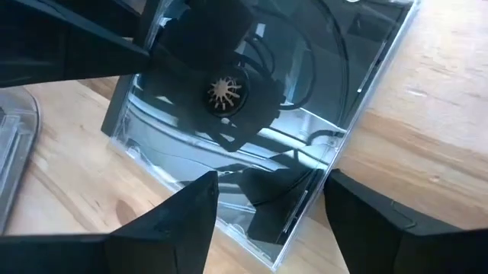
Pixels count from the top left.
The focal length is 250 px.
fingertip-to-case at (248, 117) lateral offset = left: 11 mm
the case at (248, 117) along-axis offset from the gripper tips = 16 mm
